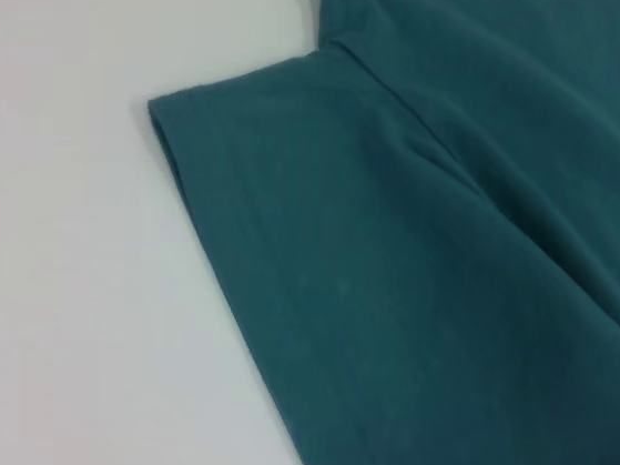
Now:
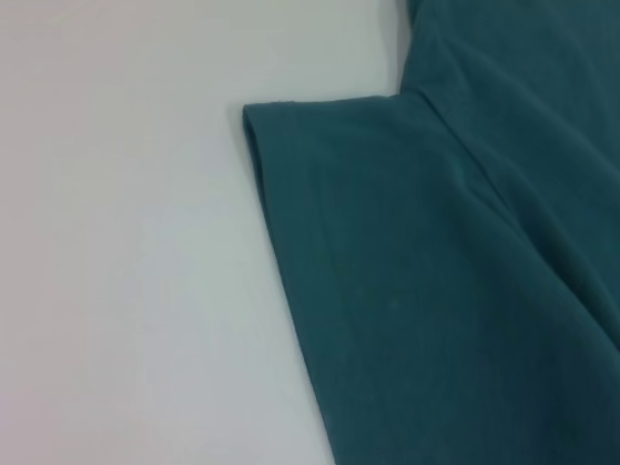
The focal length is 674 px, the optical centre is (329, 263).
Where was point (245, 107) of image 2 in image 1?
[149, 102]
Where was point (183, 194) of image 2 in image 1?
[97, 214]
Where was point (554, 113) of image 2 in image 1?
[486, 36]
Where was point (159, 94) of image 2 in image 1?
[52, 107]
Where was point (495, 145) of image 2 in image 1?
[427, 86]
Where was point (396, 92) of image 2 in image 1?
[313, 50]
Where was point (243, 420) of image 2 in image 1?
[200, 443]
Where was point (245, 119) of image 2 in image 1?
[151, 115]
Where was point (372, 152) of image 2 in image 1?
[296, 123]
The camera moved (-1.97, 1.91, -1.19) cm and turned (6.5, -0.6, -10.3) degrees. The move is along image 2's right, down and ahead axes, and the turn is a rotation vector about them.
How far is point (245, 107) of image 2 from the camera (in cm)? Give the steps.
Match in image 1: (149, 102)
Lens distortion: small
With the camera's turn undone = (149, 102) rotated by (-6.5, 0.6, 10.3) degrees = (185, 153)
Shift in x = 185 − 245 = -60 px
Pixels from centre = 185 − 329 = -144 px
Depth = (focal length × move right − pixels from centre × move ahead) / shift = (674 × (-1.97) − (-144) × (-1.19)) / (-60) = (-1327.78 − 171.36) / (-60) = -1499.14 / (-60) = 25.0 cm
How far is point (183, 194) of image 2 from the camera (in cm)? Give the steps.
Match in image 1: (97, 214)
Lens distortion: small
With the camera's turn undone = (97, 214) rotated by (-6.5, 0.6, 10.3) degrees = (112, 250)
Shift in x = 112 − 183 = -71 px
Pixels from centre = 112 − 329 = -217 px
Depth = (focal length × move right − pixels from centre × move ahead) / shift = (674 × (-1.97) − (-217) × (-1.19)) / (-71) = (-1327.78 − 258.23) / (-71) = -1586.01 / (-71) = 22.3 cm
